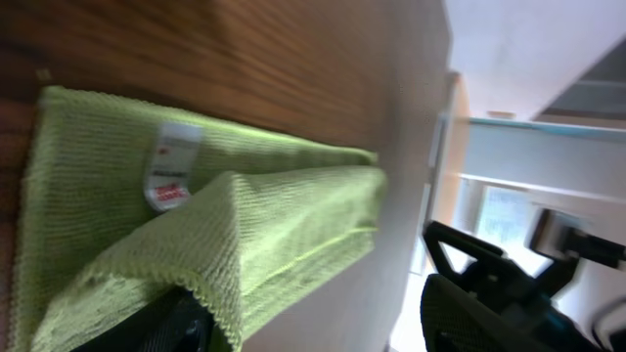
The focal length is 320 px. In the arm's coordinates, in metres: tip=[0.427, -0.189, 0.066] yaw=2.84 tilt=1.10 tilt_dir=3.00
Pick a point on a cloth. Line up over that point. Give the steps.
Cloth: at (272, 228)
Going straight down, the gripper lands at: (143, 230)
Gap right in the picture ≈ 0.057 m
Gap up in the picture ≈ -0.019 m
Picture right, in the arm's axes = (cos(yaw), sin(yaw)) = (cos(2.84), sin(2.84)) = (-0.955, 0.297)
Picture up, in the arm's axes = (-sin(yaw), cos(yaw)) = (-0.297, -0.955)
Move = gap right · picture right + gap up · picture up = 0.057 · (-0.955, 0.297) + (-0.019) · (-0.297, -0.955) = (-0.049, 0.035) m
New position = tip + move = (0.427, -0.189) + (-0.049, 0.035) = (0.378, -0.154) m
Length of the move = √((-0.049)² + 0.035²) = 0.060 m
Lined up already (within 0.02 m)? 0.060 ≥ 0.02, so no
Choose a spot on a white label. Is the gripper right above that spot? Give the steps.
White label: at (166, 192)
Going straight down, the gripper lands at: (143, 230)
Gap right in the picture ≈ 0.013 m
Gap up in the picture ≈ 0.013 m
Picture right, in the arm's axes = (cos(yaw), sin(yaw)) = (cos(2.84), sin(2.84)) = (-0.955, 0.297)
Picture up, in the arm's axes = (-sin(yaw), cos(yaw)) = (-0.297, -0.955)
Move = gap right · picture right + gap up · picture up = 0.013 · (-0.955, 0.297) + 0.013 · (-0.297, -0.955) = (-0.016, -0.009) m
New position = tip + move = (0.427, -0.189) + (-0.016, -0.009) = (0.411, -0.198) m
Length of the move = √((-0.016)² + (-0.009)²) = 0.018 m
Lined up (within 0.02 m)? 0.018 < 0.02, so yes
